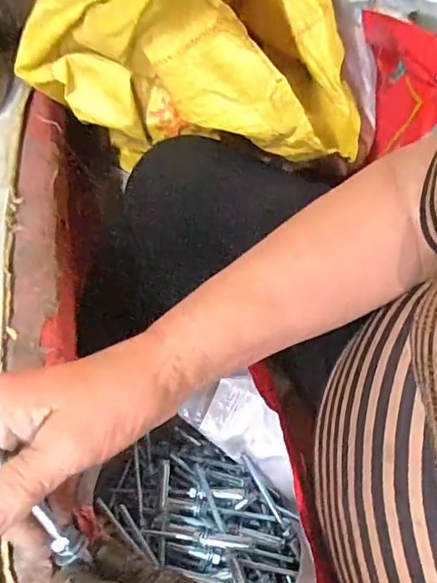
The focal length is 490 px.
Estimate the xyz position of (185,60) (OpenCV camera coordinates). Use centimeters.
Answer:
(-2.1, -16.7, 39.5)

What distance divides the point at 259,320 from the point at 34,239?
0.235 metres

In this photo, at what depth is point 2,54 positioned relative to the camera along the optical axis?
0.493m

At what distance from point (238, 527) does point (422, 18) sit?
0.657 metres

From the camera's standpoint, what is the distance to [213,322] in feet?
0.887

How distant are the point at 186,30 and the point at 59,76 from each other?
148 millimetres

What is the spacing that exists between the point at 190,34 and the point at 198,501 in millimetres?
405

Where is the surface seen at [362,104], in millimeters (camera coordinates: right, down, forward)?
(177, -215, 600)

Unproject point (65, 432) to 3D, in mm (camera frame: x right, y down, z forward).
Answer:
(-71, 70, 232)

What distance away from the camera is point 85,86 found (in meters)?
0.475

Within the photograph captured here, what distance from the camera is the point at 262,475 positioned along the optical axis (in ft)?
1.570

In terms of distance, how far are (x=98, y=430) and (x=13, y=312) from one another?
20.0cm

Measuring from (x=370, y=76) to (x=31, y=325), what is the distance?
47.4 cm

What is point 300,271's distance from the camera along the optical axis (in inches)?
11.76

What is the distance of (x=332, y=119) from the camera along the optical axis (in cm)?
55.8

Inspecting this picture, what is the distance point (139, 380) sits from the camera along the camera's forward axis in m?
0.249

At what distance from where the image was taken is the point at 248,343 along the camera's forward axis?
11.37 inches

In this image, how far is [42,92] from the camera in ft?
1.632
